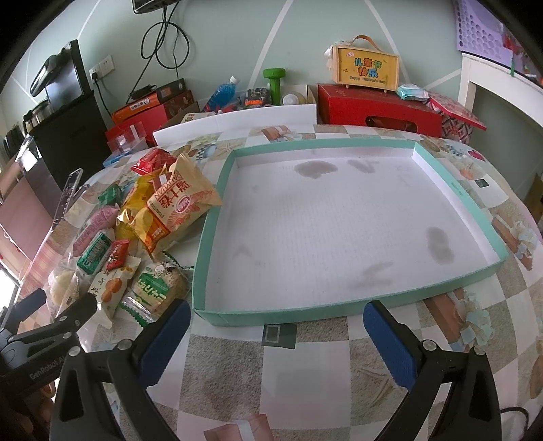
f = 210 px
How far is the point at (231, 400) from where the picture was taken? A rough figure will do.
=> 11 centimeters
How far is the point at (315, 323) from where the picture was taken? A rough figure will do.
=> 15 centimeters
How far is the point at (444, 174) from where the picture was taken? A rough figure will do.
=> 21 centimeters
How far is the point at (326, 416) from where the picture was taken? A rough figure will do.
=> 10 centimeters
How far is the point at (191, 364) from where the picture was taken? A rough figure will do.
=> 13 centimeters
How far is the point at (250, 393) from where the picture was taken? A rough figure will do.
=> 12 centimeters
